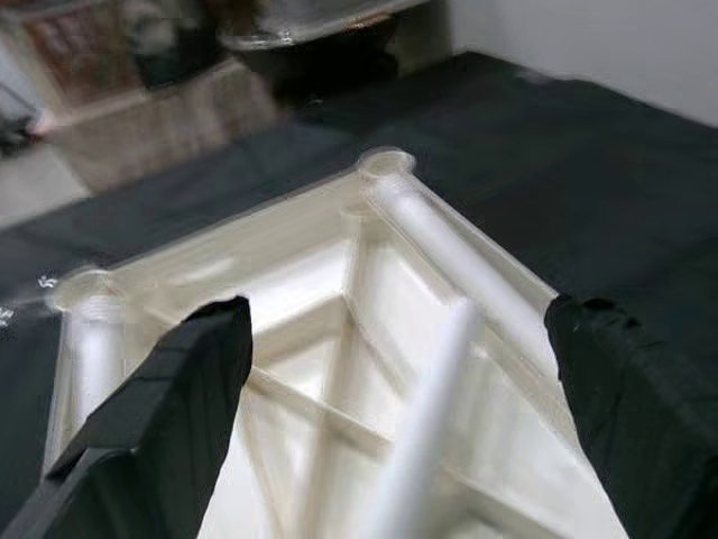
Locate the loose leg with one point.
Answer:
[414, 448]

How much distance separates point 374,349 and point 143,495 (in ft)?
0.915

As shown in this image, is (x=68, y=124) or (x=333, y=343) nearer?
(x=333, y=343)

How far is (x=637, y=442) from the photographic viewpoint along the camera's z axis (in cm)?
7.1

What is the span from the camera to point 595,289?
1.155 ft

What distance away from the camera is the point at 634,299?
1.118 ft

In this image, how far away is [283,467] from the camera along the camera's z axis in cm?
28.3

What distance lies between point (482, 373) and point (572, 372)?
0.219 m

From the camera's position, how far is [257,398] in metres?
0.321

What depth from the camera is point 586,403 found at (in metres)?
0.086

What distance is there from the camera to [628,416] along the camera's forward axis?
73mm

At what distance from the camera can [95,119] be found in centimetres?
102.9

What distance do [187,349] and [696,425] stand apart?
0.076 m

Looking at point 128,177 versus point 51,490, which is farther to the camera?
point 128,177

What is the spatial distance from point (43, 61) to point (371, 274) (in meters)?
0.999

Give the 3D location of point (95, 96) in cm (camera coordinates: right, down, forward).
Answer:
(-58.9, -38.1, 101.5)

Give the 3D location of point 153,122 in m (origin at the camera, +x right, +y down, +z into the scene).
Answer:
(-0.484, -0.336, 1.065)

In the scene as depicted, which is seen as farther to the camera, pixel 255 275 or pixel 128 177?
pixel 128 177
